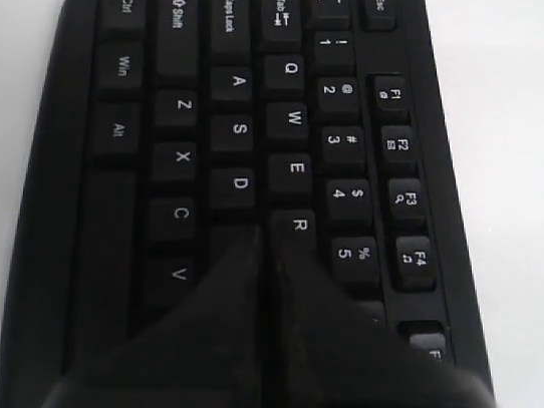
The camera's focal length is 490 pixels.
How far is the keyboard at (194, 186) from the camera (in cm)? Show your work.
True size ≈ 14.4 cm
Opposite edges: (24, 194), (453, 174)
Size in the image = √((453 − 24)² + (194 − 174)²) = 429 px
Distance = focal length × true size ÷ size in the image = 490 × 14.4 ÷ 429 = 16.4 cm
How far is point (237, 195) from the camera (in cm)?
16.0
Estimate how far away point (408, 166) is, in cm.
16.8
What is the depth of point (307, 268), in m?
0.093
